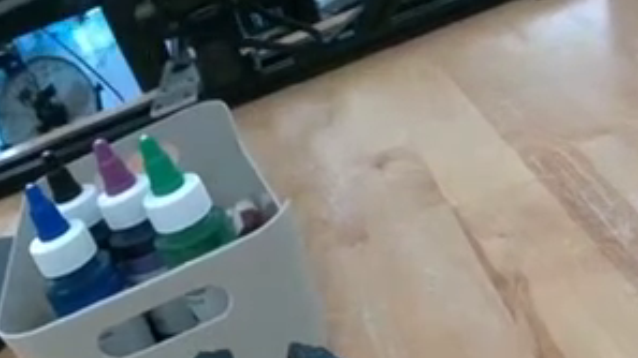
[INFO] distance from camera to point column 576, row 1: 60.8 centimeters.
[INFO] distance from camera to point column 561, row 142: 42.3 centimeters.
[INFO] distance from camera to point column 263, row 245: 27.6 centimeters.
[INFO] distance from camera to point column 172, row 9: 64.2 centimeters.
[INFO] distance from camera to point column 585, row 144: 41.3 centimeters.
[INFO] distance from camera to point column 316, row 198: 45.9 centimeters.
